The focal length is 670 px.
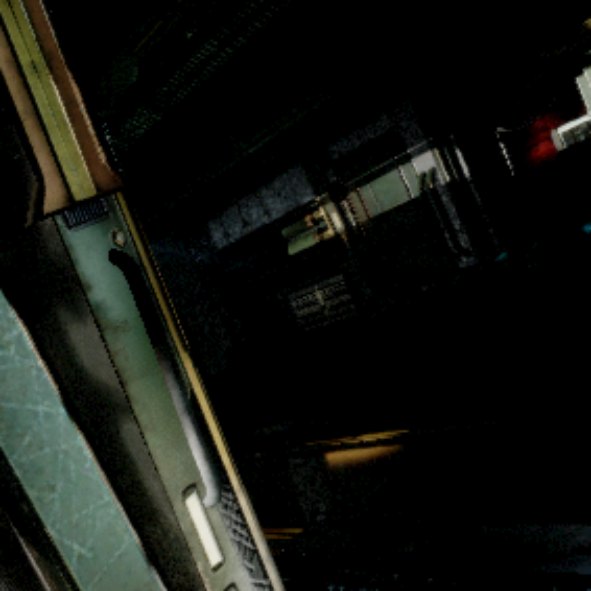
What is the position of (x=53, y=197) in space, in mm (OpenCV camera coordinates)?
(-401, -159, 1078)

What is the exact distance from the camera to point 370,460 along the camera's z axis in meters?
6.37

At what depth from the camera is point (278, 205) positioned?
11.4 meters

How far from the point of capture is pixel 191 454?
4.06 ft

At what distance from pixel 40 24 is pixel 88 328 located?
50cm

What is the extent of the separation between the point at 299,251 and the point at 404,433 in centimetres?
546

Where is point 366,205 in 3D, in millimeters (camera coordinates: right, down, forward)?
(930, -1227, 10480)

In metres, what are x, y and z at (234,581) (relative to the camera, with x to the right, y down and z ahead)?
(-0.12, 0.58, 1.29)

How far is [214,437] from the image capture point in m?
1.29

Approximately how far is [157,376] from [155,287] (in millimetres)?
166

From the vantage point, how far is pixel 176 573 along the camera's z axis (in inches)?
50.0

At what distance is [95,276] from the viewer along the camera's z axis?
1.12 m

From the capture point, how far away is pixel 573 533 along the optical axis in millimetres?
3949

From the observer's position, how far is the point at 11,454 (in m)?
1.06

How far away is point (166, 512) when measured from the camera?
121 cm
